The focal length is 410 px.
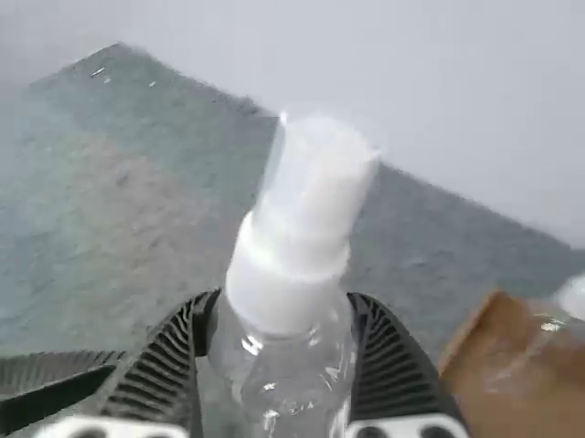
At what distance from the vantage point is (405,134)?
0.616m

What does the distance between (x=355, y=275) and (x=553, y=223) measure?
0.997 ft

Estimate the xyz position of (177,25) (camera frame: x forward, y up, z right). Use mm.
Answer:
(718, 338, -212)

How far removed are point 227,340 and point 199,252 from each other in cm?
38.5

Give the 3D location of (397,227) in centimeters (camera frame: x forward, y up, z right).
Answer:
(54.3, -1.0, 12.8)

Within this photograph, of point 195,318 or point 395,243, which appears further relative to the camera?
point 395,243

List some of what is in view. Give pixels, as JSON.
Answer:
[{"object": "capped bottle", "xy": [297, 210]}]

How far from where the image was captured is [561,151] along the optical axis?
20.37 inches

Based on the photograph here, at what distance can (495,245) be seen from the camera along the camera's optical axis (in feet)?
1.739

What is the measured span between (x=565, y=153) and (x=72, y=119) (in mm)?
696

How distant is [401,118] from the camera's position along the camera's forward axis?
0.605 meters

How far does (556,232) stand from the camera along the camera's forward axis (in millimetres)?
571

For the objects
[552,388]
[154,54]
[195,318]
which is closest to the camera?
[195,318]

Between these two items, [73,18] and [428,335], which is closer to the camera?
[428,335]

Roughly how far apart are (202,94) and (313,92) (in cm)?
19.3

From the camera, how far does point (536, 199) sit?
57.1 cm

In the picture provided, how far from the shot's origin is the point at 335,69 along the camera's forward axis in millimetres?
615

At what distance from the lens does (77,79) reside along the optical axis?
71.1cm
